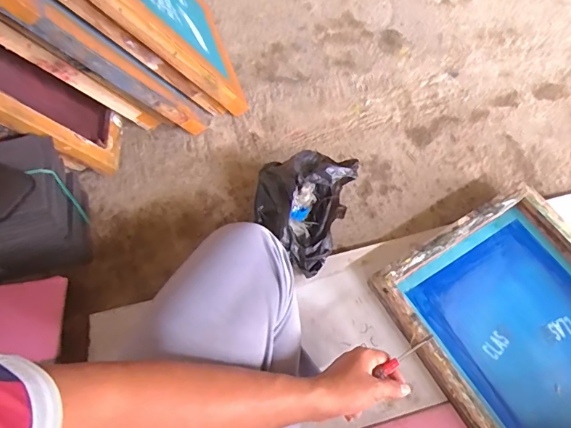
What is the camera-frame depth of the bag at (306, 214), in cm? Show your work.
Edge pixels: (346, 160), (307, 278)
Actual size across the line of sight ≈ 22.3 cm
Apparent size = √((346 - 307)² + (278 - 160)²) = 124 px
Focal length ≈ 420 px
Distance from the camera = focal length × actual size / apparent size = 420 × 22.3 / 124 = 75.5 cm
